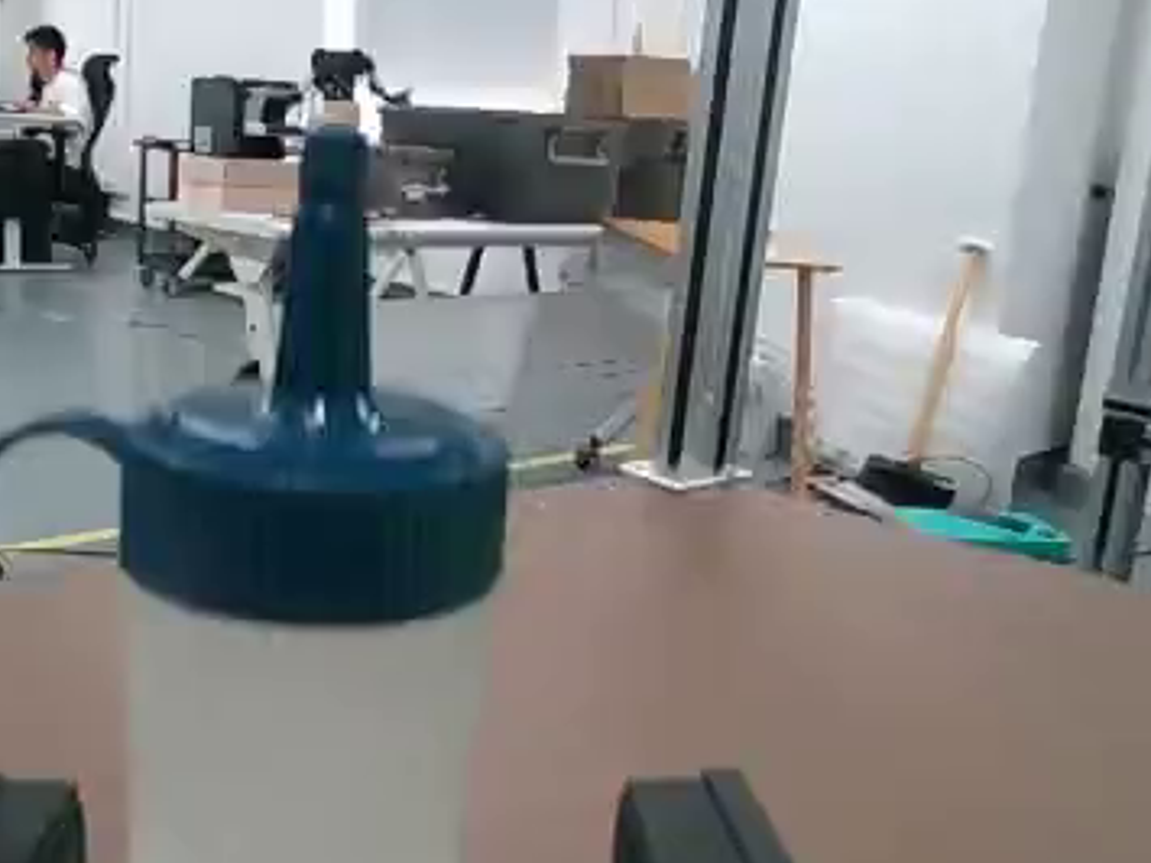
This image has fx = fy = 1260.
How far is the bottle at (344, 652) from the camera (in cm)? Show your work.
Real span ≈ 4.8 cm
Opposite edges: (131, 642), (484, 660)
Span in the image = sqrt((484 - 131)^2 + (660 - 642)^2) = 353 px
Distance from the camera = focal length * real span / span in the image = 1260 * 4.8 / 353 = 17.1 cm
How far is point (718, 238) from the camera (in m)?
0.724
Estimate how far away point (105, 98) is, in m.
6.108
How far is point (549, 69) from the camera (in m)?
5.047
